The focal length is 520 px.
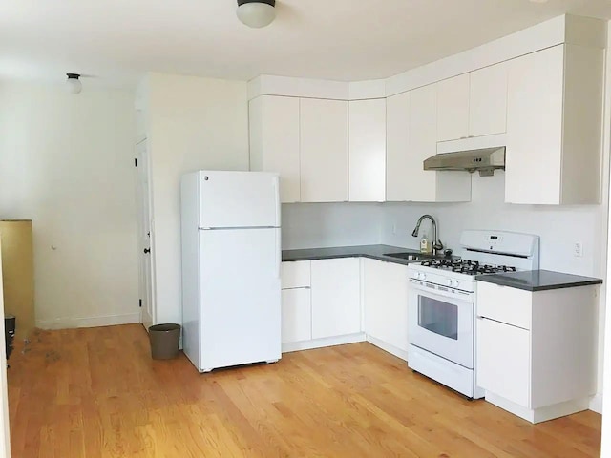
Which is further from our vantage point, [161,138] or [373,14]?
[161,138]

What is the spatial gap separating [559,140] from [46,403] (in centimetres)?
381

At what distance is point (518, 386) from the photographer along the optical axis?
10.7ft

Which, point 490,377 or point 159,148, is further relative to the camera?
point 159,148

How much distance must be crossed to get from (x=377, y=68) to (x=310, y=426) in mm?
2944

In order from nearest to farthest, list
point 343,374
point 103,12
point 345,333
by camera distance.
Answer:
1. point 103,12
2. point 343,374
3. point 345,333

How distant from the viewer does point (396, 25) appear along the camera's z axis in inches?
131

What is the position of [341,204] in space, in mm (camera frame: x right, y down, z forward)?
(376, -256, 5426)

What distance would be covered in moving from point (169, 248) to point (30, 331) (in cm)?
170

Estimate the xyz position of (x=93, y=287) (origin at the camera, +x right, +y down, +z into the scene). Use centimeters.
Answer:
(-228, 63, 554)

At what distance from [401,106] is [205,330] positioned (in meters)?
2.59

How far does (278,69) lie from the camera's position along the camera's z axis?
14.5 feet

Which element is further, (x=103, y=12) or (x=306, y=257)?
(x=306, y=257)

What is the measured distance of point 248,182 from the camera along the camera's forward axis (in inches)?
164

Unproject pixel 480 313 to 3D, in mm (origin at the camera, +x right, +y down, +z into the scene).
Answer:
(1193, 575, 3516)

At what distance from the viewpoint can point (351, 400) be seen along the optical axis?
143 inches

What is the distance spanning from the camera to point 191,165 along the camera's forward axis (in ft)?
15.5

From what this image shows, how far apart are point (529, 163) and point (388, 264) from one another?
61.5 inches

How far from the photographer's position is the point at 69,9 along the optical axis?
2.99 meters

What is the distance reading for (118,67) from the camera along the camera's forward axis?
4387 millimetres

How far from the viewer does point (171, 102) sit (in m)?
4.61

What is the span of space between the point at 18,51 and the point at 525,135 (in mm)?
3733

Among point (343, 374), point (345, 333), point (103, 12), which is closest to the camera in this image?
point (103, 12)
